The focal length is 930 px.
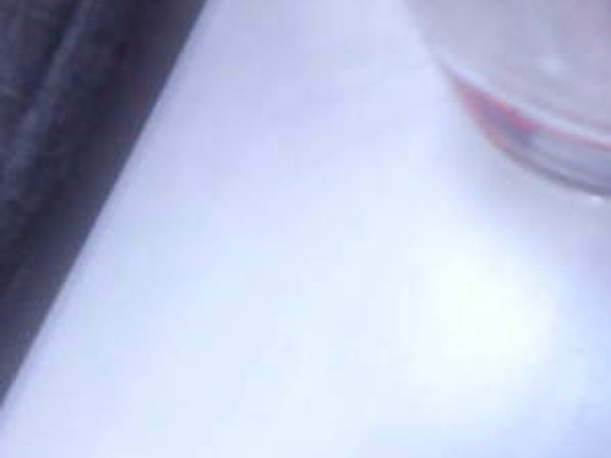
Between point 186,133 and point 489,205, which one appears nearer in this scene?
point 489,205

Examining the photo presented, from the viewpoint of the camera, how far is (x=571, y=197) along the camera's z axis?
147mm

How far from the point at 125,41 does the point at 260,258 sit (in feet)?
0.156

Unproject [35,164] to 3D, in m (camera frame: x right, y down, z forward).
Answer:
(-0.046, -0.011, 0.167)

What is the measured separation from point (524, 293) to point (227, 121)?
0.203 feet

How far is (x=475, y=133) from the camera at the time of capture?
15.5 cm

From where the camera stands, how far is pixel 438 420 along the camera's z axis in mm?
146

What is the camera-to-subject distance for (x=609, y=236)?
0.473 ft

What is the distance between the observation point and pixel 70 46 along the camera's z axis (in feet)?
0.539

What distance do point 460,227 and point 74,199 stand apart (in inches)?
2.82

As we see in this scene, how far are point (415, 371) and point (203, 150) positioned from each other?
56 mm

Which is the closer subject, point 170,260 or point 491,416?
point 491,416

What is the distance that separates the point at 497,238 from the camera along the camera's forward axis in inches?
5.90

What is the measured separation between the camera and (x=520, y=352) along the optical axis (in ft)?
0.474

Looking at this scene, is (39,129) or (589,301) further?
(39,129)

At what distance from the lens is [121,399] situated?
0.540ft

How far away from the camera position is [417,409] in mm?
148

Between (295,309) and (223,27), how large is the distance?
0.180 feet

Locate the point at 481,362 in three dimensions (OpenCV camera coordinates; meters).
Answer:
(0.028, 0.021, 0.146)

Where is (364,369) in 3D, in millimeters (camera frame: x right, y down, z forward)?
(10, 23, 152)
